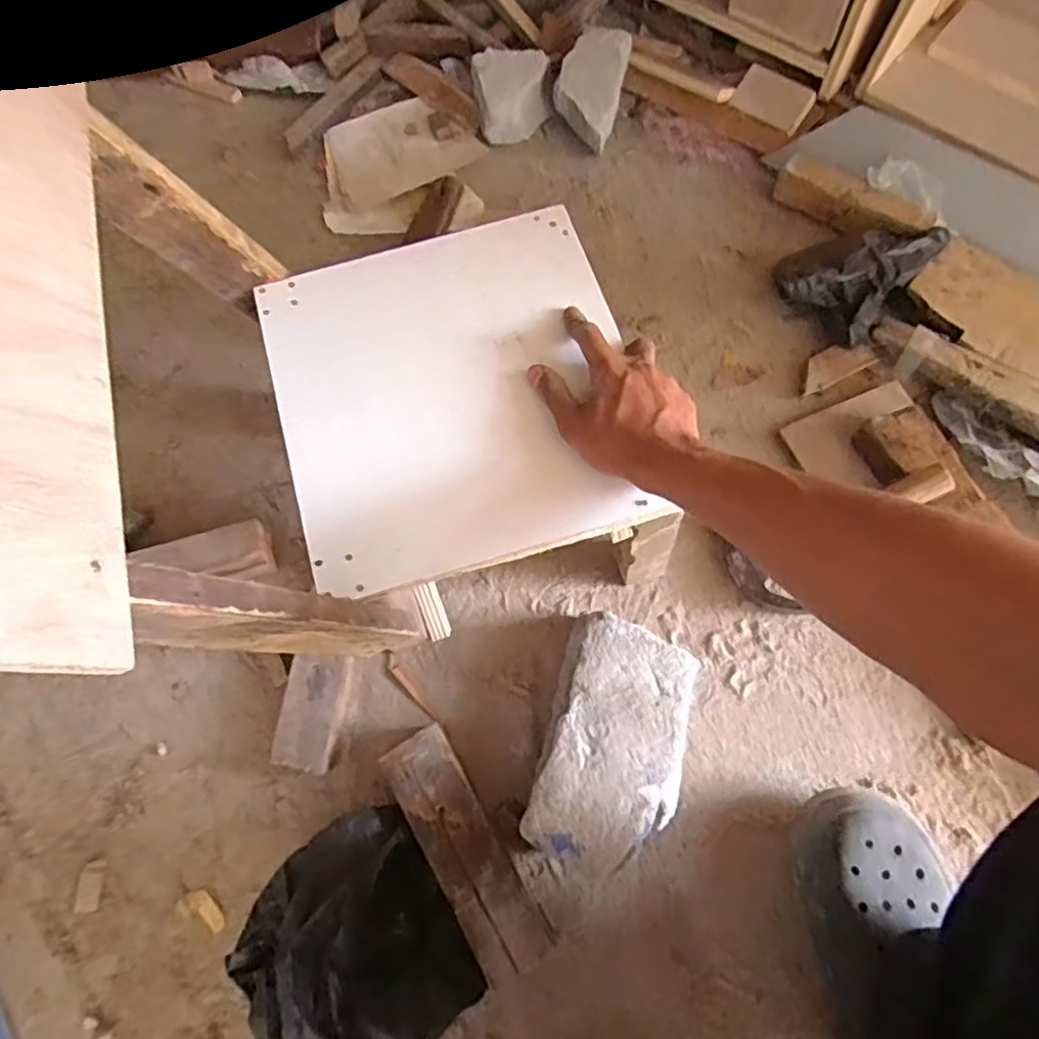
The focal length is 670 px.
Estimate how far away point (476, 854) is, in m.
0.56
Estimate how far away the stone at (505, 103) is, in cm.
87.8
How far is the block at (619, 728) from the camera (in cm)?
59.5
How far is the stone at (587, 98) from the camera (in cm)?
88.1
